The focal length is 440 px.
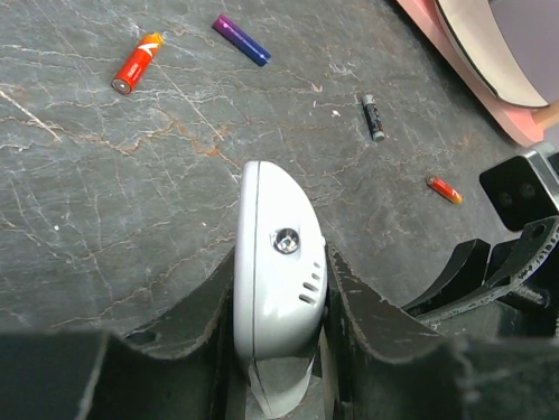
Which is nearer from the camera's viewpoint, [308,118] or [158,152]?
[158,152]

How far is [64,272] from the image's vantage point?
0.174 meters

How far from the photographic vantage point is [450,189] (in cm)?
39.8

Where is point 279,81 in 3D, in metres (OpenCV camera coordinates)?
(0.000, -0.092, 0.313)

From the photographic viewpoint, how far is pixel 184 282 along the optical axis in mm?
204

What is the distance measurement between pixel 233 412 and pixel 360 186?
255mm

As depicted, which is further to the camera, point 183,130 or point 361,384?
point 183,130

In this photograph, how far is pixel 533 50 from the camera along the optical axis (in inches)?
28.69

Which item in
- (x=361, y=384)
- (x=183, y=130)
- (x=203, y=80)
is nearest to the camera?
(x=361, y=384)

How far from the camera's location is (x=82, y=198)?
7.47 inches

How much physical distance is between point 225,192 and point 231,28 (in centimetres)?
11.9

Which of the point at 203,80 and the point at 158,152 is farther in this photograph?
the point at 203,80

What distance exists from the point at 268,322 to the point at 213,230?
0.143m

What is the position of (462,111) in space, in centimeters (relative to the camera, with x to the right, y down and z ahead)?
(22.4, -12.1, 52.7)

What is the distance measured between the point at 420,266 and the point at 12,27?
0.295 m

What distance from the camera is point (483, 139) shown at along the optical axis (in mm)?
537

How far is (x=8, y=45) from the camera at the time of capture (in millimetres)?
195

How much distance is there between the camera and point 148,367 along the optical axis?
4.2 centimetres

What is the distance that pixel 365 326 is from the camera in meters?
0.084

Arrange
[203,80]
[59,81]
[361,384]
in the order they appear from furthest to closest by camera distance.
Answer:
[203,80] → [59,81] → [361,384]

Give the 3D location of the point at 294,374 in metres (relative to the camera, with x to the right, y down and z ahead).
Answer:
(0.004, 0.039, 0.105)

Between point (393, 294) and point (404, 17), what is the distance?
0.382 meters

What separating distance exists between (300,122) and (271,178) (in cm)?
22.1
